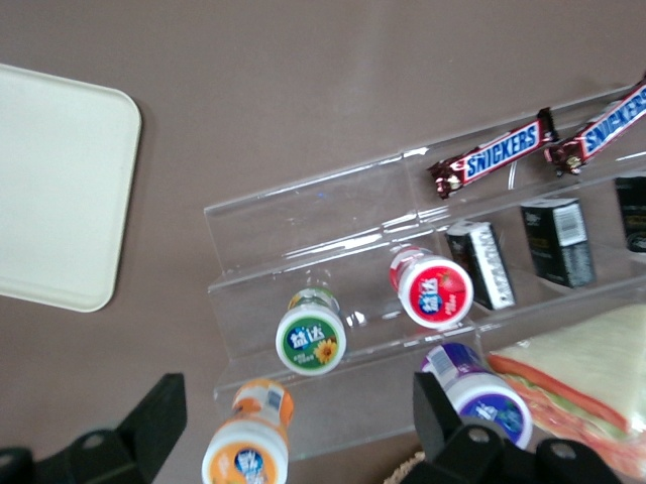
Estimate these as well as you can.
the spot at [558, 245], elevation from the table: 135 mm.
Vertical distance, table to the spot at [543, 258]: 112 mm.
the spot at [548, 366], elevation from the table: 194 mm.
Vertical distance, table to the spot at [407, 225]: 0 mm.
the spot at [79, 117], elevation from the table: 0 mm.
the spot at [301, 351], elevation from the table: 165 mm.
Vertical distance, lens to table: 461 mm.
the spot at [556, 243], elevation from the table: 134 mm.
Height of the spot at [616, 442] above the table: 244 mm.
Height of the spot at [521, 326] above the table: 139 mm.
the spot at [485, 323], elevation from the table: 139 mm.
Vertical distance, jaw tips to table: 312 mm.
